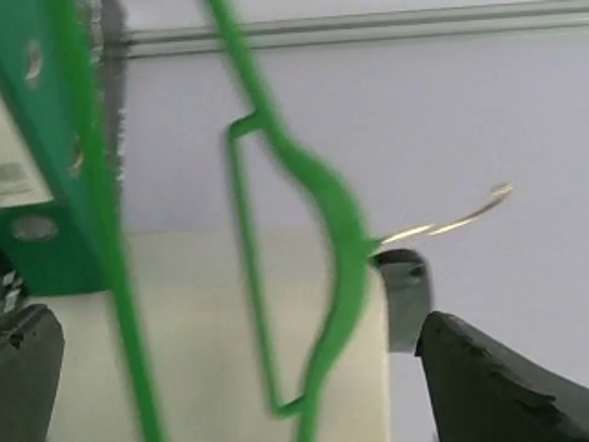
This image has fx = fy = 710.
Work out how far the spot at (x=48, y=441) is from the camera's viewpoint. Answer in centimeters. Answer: 57.6 cm
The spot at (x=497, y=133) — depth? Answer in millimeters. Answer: 920 mm
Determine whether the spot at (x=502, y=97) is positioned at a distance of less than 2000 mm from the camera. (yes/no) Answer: yes
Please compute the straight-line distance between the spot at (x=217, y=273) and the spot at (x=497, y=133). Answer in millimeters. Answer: 503 mm
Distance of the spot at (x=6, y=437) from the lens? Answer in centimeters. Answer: 11.1 cm
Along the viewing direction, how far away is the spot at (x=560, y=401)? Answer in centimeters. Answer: 9.8 cm
